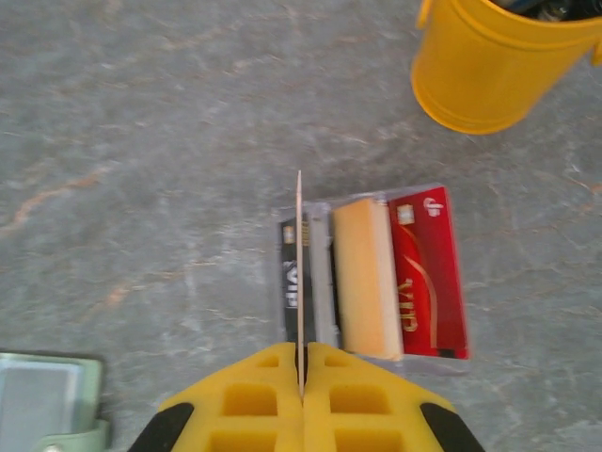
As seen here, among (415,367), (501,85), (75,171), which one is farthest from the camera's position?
(75,171)

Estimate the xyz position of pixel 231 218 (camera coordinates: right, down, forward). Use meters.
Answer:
(-0.056, -0.003, 0.282)

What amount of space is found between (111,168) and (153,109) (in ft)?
0.196

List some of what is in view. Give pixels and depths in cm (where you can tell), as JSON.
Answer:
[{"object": "thin credit card", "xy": [431, 278], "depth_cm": 19.9}, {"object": "clear rack", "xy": [376, 344]}, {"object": "tan card", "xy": [365, 277], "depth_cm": 20.6}]

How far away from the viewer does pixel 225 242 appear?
27.9 cm

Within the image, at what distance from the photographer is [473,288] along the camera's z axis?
25.2 centimetres

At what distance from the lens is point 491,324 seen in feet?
0.810

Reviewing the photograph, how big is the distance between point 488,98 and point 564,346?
0.552 ft

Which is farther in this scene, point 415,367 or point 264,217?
point 264,217

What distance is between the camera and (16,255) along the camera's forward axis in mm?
299

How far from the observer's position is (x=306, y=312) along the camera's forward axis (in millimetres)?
218

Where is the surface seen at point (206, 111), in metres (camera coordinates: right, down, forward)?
(-0.080, -0.091, 0.300)

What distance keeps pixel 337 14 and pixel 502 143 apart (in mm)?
167

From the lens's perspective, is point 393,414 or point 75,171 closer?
point 393,414

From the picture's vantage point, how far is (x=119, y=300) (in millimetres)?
281

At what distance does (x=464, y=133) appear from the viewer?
10.65 inches

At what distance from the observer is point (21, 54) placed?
0.332m

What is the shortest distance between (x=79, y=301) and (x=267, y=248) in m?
0.155
